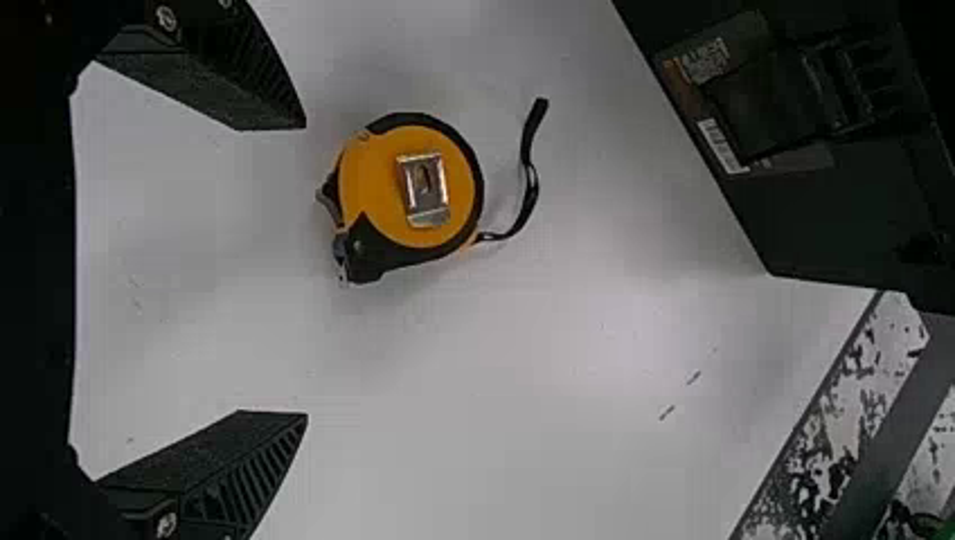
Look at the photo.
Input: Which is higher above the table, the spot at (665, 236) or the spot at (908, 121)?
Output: the spot at (908, 121)
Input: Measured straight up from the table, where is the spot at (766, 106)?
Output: 3.2 in
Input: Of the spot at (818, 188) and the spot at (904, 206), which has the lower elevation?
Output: the spot at (818, 188)
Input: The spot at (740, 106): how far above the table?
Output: 2.6 in
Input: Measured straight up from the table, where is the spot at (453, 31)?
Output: 0.0 in
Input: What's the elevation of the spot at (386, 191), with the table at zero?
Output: 1.5 in
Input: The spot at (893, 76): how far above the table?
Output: 5.3 in
